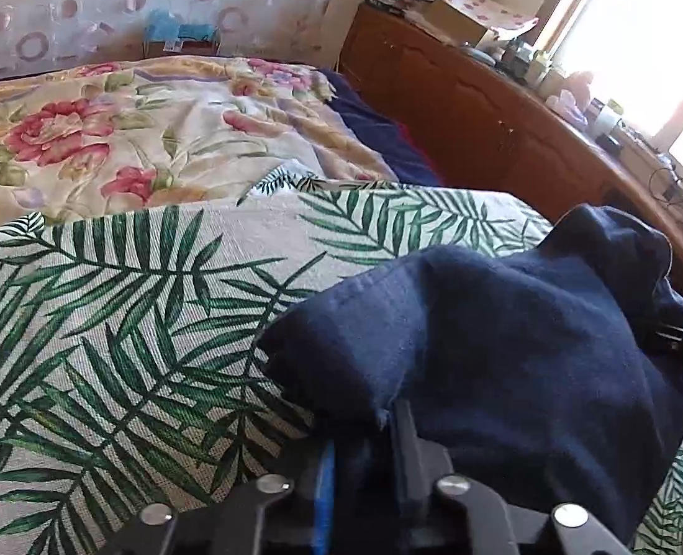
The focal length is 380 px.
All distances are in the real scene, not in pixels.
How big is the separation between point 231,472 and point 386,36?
6.099 feet

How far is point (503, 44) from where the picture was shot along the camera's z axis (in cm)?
127.9

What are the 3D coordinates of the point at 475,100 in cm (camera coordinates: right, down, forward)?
(47.2, -66.0, 124.7)

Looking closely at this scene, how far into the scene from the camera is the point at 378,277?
0.411ft

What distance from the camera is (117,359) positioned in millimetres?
119

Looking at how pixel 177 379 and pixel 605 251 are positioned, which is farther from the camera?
pixel 605 251

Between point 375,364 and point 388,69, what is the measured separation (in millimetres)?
1756

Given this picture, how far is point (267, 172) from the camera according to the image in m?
0.644

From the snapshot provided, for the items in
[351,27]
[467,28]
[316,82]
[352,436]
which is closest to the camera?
[352,436]

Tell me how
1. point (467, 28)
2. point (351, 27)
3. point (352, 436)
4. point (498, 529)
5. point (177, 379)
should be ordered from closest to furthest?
point (498, 529), point (352, 436), point (177, 379), point (467, 28), point (351, 27)

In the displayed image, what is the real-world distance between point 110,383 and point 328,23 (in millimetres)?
1974

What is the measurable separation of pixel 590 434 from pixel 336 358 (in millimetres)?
103

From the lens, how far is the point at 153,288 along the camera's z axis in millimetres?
143

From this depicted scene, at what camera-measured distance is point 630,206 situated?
0.897 meters

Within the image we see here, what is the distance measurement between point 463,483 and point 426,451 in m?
0.016

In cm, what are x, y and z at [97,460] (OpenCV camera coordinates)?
(-7.9, 5.4, 9.4)

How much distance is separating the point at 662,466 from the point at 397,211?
0.667 feet

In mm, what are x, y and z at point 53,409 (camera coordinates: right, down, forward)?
(-99, 40, 98)

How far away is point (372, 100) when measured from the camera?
5.503 ft

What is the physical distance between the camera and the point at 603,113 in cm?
109.4

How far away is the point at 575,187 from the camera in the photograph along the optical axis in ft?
3.355

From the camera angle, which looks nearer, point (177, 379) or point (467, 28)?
point (177, 379)

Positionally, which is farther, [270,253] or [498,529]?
[270,253]
